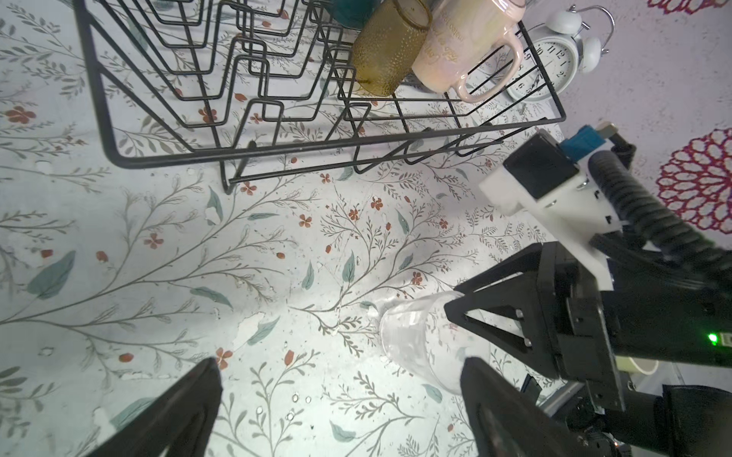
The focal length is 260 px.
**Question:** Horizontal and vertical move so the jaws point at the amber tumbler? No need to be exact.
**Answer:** Right by 44 millimeters; up by 128 millimeters.

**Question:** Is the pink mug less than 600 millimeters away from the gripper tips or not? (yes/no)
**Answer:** Yes.

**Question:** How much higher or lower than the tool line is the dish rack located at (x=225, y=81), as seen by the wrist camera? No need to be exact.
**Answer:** Up by 93 millimeters.

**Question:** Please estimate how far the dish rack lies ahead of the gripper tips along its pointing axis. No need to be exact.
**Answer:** 228 millimeters.

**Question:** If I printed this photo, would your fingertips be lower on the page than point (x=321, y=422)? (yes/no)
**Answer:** No.

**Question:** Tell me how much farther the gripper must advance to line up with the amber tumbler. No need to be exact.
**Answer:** 258 millimeters.

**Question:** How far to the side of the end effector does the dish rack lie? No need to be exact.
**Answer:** Left by 123 millimeters.

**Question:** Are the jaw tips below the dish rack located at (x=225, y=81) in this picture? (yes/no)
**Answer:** Yes.

